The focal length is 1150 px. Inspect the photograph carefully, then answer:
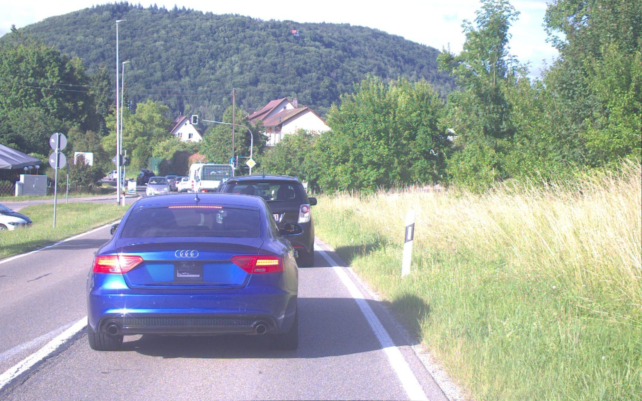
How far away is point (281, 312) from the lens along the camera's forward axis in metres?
9.15

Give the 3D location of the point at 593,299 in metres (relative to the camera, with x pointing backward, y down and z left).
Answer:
(-10.58, 0.95, -2.54)

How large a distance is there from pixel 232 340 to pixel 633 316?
149 inches

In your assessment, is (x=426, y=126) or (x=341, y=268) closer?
(x=341, y=268)

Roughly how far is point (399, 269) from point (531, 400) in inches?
395

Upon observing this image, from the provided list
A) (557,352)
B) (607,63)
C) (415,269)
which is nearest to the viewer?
(557,352)

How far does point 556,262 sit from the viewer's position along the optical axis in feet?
46.8

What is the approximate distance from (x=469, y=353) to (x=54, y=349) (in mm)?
3713

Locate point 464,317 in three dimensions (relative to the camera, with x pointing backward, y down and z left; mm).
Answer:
(-11150, 1168, -1416)

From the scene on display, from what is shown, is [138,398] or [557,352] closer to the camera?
[138,398]

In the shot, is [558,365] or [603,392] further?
[558,365]

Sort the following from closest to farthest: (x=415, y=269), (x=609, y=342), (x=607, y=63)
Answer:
(x=609, y=342) < (x=415, y=269) < (x=607, y=63)

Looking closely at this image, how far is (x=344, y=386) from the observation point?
8.52 meters

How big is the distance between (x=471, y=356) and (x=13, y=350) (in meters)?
4.05

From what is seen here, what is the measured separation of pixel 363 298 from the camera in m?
14.8

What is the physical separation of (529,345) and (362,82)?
163 feet

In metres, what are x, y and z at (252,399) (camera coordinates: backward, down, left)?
(-7.94, 1.40, 0.46)

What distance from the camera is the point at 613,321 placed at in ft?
34.2

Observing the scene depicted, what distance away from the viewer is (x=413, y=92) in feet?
192

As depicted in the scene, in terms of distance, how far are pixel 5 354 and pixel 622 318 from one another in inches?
222

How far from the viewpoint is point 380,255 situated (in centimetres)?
2034

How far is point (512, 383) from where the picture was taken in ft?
26.5

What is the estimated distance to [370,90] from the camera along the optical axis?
58.8 metres
